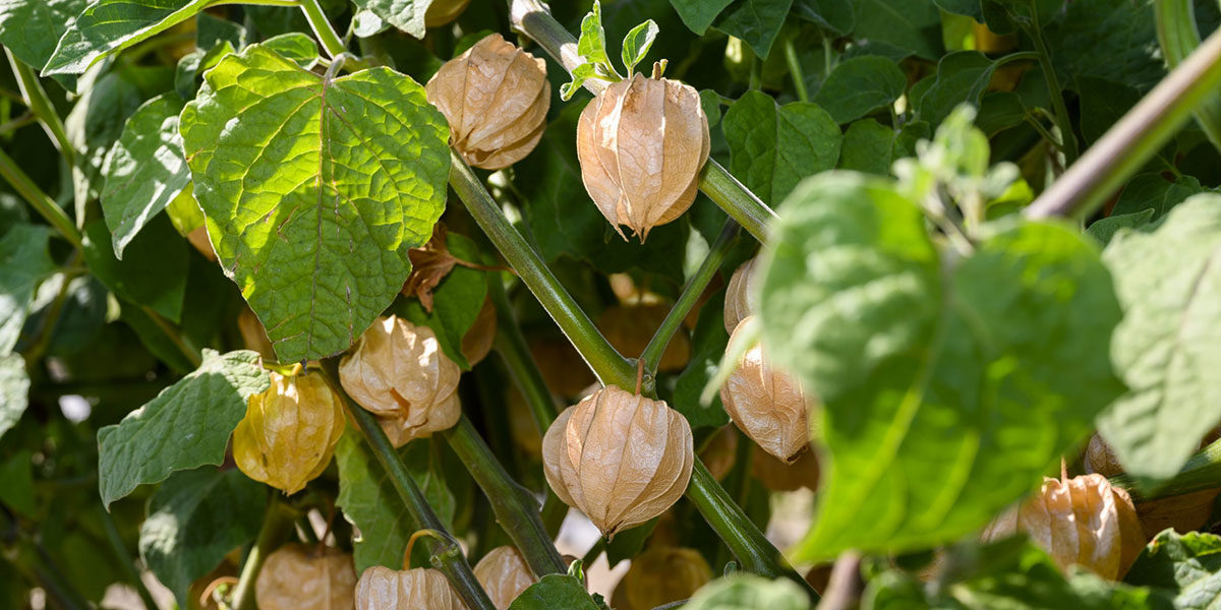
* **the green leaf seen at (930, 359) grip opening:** 0.072 m.
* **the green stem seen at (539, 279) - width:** 0.007 m.
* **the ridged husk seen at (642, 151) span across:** 0.035 m.
